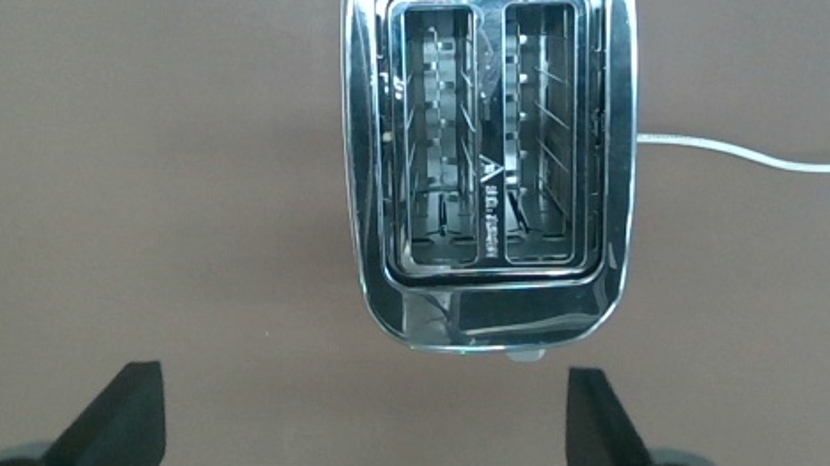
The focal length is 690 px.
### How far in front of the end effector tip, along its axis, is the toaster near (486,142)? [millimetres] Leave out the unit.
208

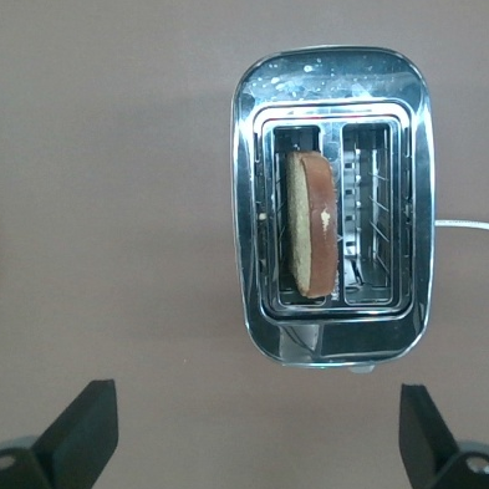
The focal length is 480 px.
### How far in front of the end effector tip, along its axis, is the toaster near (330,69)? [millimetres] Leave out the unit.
209

